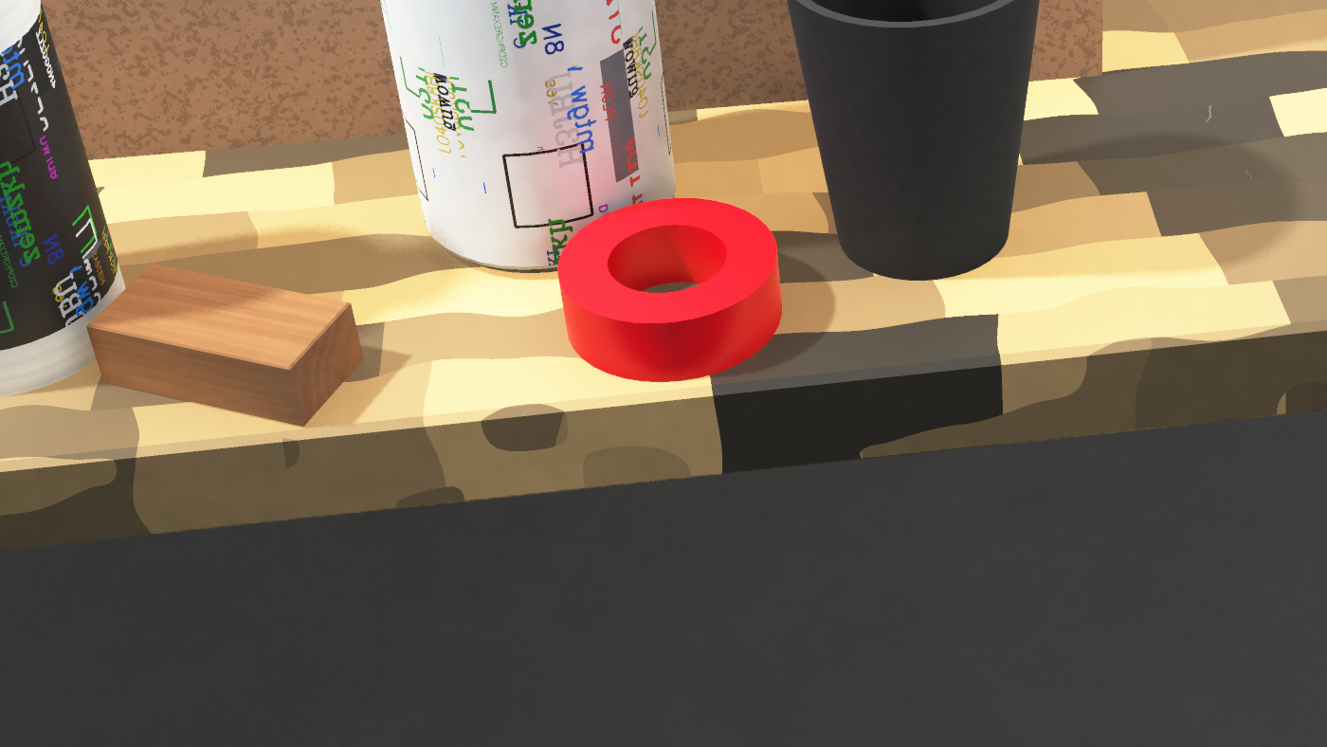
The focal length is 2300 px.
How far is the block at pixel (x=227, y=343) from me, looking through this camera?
approx. 600 millimetres
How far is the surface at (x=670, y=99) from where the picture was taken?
approx. 707 millimetres
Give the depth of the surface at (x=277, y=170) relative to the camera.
approx. 706 millimetres
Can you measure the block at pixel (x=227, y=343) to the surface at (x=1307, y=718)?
approx. 908 millimetres
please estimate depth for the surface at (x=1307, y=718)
approx. 1337 millimetres
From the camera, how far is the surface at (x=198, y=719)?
approx. 1429 millimetres
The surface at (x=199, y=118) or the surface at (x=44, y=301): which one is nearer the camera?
the surface at (x=44, y=301)
